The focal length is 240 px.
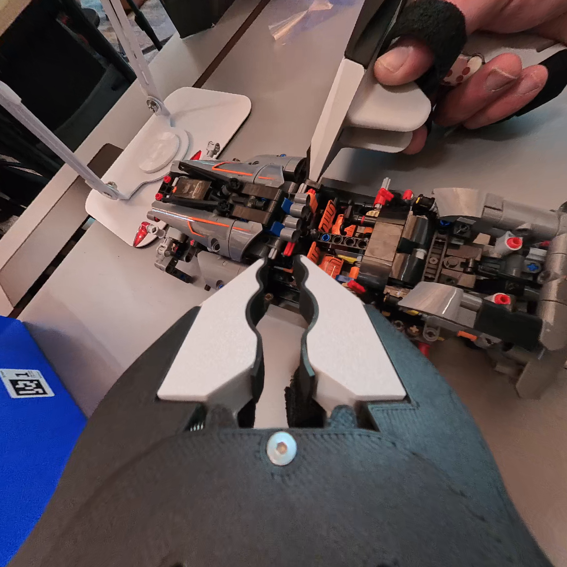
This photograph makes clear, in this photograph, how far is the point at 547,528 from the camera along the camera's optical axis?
0.362 ft

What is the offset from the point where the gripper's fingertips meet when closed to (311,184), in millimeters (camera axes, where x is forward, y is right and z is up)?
(2, 18, 48)

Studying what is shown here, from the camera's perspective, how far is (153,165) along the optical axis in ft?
0.950

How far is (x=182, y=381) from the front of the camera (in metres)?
0.067

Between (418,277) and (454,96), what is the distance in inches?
5.20

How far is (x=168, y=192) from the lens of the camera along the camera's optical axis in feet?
0.570

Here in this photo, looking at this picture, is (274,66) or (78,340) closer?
(78,340)

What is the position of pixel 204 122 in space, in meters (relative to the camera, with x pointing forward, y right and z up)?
(0.299, -0.100, 0.202)

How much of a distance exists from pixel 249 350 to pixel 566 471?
0.167 metres

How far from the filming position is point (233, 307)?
0.093 metres

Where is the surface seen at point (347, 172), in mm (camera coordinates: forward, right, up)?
(212, 57, 99)

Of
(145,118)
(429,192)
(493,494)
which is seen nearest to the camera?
(493,494)

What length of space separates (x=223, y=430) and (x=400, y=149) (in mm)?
192

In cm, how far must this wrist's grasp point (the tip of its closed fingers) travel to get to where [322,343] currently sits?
8.3

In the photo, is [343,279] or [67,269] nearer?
[343,279]

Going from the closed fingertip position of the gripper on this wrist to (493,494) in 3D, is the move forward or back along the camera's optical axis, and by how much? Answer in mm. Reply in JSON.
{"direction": "back", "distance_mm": 106}

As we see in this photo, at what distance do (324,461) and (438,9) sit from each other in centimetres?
19.3

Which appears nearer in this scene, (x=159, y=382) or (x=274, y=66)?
(x=159, y=382)

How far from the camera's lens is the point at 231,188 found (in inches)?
5.94

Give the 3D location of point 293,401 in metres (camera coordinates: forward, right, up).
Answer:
(0.150, 0.006, -0.074)

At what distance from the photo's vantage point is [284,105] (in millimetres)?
268

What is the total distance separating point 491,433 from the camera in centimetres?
12.7

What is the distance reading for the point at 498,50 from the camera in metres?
0.140

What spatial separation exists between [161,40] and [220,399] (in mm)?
2982

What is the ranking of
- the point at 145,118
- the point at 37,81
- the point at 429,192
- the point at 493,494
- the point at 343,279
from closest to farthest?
the point at 493,494, the point at 343,279, the point at 429,192, the point at 145,118, the point at 37,81

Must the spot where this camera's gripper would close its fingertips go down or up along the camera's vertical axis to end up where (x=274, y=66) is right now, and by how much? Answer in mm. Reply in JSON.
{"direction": "up", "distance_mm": 254}

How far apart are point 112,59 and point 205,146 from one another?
100.2 cm
